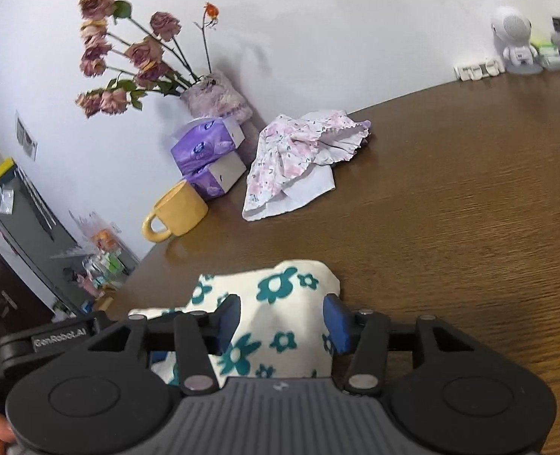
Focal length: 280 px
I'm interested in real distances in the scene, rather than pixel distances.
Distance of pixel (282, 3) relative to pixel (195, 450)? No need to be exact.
69cm
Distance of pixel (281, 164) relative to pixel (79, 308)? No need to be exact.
281cm
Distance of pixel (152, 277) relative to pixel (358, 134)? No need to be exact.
43cm
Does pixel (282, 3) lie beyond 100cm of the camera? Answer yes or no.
No
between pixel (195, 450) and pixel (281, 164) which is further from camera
Pixel (281, 164)
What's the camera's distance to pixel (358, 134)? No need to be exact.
39cm
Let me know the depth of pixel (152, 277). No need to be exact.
47cm
